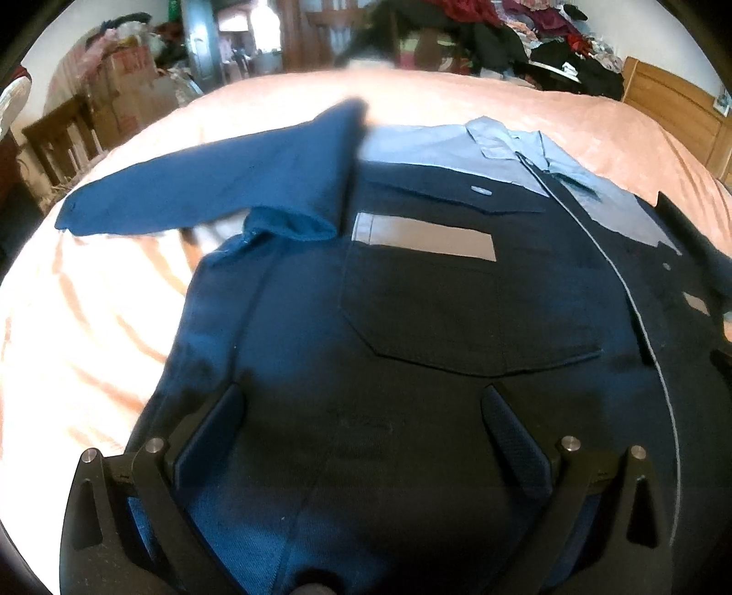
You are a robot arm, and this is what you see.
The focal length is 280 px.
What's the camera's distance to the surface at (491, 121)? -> Looking through the camera, the surface at (491, 121) is about 27 cm away.
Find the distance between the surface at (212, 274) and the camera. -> The distance from the camera to the surface at (212, 274) is 13 cm.
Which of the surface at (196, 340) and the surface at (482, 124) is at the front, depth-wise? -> Of the two, the surface at (196, 340) and the surface at (482, 124), the one nearest the camera is the surface at (196, 340).
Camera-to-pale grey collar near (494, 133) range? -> The z-distance from the camera to the pale grey collar near (494, 133) is 25 cm.
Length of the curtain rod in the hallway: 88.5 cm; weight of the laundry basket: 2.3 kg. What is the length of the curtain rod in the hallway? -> 88.5 cm
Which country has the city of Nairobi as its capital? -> Nairobi is the capital of Kenya.
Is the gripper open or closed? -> The gripper is open, with its two jaws spread apart.
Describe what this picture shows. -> A dark blue garment with a pale grey-blue upper section and a chest pocket lies on a peach-coloured cloth, with two dark gripper jaws in front and piles of clothes and boxes behind.
